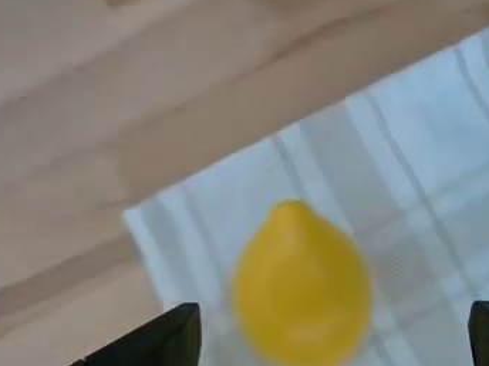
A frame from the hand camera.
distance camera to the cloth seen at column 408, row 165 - 17.1 cm
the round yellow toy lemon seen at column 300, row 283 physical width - 4.4 cm
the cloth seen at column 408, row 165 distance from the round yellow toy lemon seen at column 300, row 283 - 7.3 cm
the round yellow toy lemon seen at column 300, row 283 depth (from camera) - 12.8 cm
